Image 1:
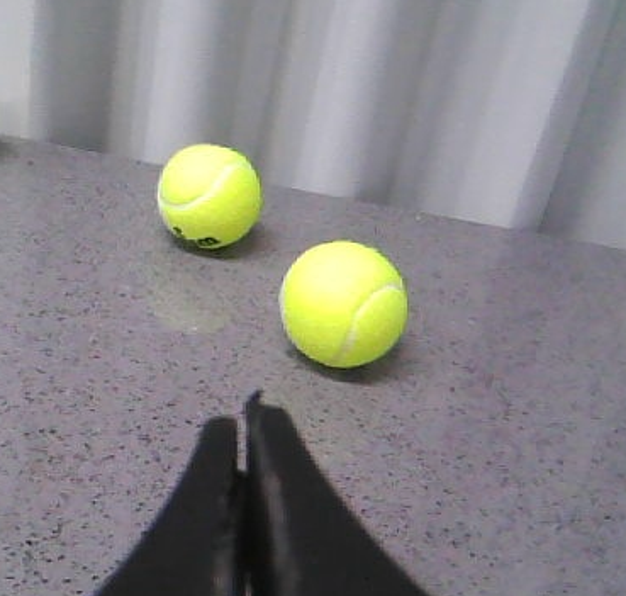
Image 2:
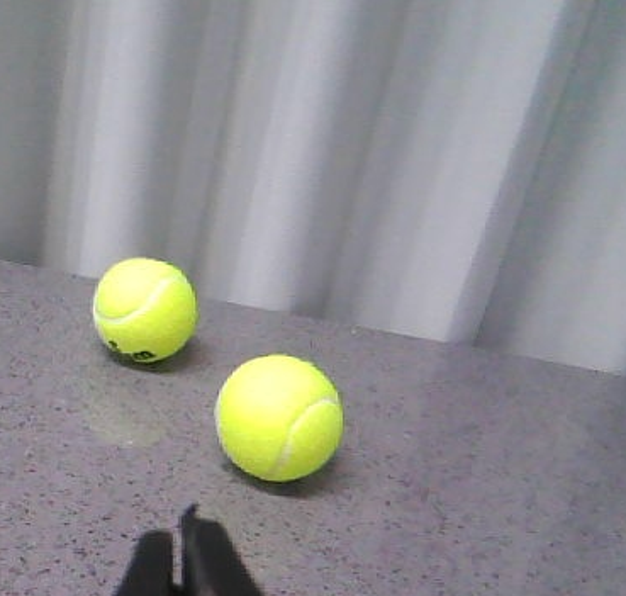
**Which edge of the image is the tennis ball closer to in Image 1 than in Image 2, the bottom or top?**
Top

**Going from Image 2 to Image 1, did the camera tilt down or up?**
Down

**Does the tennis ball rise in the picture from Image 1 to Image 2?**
No

